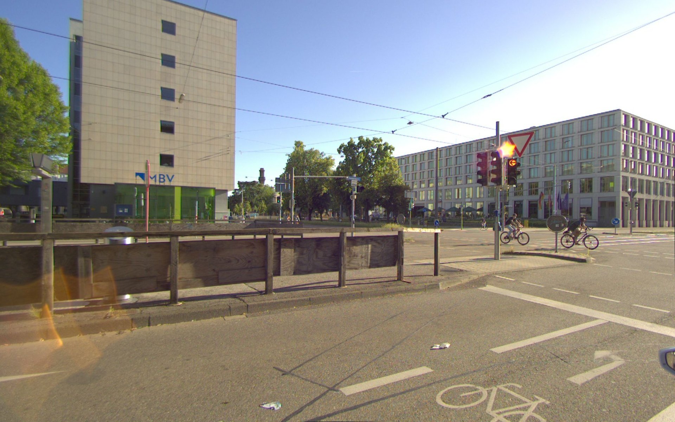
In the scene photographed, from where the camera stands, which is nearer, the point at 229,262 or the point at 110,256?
the point at 110,256

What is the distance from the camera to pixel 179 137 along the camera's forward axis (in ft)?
119

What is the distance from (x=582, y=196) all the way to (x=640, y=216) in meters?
13.9

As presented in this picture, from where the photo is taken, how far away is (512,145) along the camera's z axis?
36.1 ft

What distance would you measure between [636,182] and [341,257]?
94346 mm

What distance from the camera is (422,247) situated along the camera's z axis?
599 inches

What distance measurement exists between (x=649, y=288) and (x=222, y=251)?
8567mm

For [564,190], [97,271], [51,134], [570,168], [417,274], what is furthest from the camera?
[570,168]

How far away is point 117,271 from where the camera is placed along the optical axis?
4.71 meters

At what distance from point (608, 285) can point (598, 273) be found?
1.69m

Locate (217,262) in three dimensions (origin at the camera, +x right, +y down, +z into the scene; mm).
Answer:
(-1914, 734, 5410)

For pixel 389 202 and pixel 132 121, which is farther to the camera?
pixel 389 202

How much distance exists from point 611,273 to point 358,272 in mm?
6586

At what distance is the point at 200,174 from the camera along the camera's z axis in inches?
1474

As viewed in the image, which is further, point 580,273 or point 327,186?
point 327,186

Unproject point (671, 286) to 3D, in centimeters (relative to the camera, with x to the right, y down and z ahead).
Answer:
(722, 153, 754)

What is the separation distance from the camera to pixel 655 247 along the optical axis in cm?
1591

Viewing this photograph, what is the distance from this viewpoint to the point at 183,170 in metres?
36.6

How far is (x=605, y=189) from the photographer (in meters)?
71.3

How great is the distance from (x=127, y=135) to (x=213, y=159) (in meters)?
8.32

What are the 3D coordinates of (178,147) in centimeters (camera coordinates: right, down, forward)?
(-1693, -668, 3631)

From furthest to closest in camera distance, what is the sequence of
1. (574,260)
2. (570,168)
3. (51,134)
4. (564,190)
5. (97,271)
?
1. (570,168)
2. (564,190)
3. (51,134)
4. (574,260)
5. (97,271)

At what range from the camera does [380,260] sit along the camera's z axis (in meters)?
7.11
